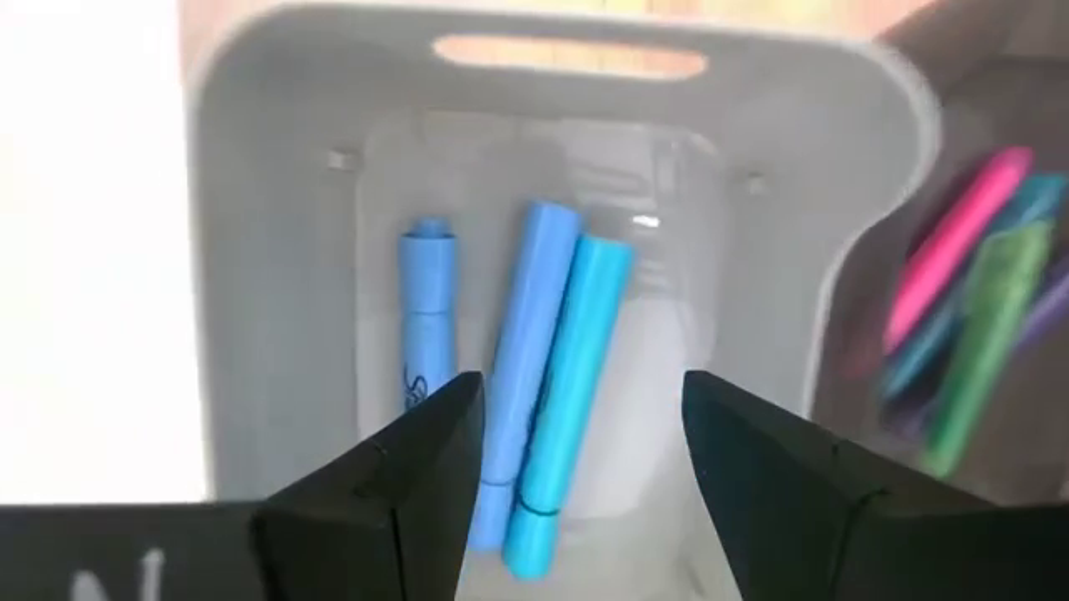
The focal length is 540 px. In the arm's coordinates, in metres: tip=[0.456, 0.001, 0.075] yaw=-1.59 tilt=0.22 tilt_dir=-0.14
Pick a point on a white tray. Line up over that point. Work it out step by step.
White tray: pixel (268, 217)
Spot straight below the gripper: (567, 342)
Gap right in the picture ≈ -0.071 m
Gap up in the picture ≈ 0.038 m
Picture right, in the arm's axes = (cos(yaw), sin(yaw)) = (cos(-1.59), sin(-1.59)) = (-0.019, -1.000)
Picture up, in the arm's axes = (-sin(yaw), cos(yaw)) = (1.000, -0.019)
Move = gap right × picture right + gap up × picture up = -0.071 × (-0.019, -1.000) + 0.038 × (1.000, -0.019) = (0.039, 0.070) m
Goal = tip + move = (0.456, 0.001) + (0.039, 0.070) = (0.495, 0.071) m
Distance to move = √(0.039² + 0.070²) = 0.080 m
Lined up before moving (within 0.02 m)? 0.080 ≥ 0.02, so no
